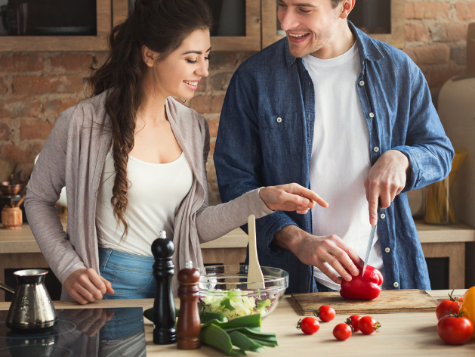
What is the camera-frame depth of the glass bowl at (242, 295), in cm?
143.3
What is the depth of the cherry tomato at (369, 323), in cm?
133.6
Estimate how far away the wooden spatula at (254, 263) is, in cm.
145.4
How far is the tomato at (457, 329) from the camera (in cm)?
127.6
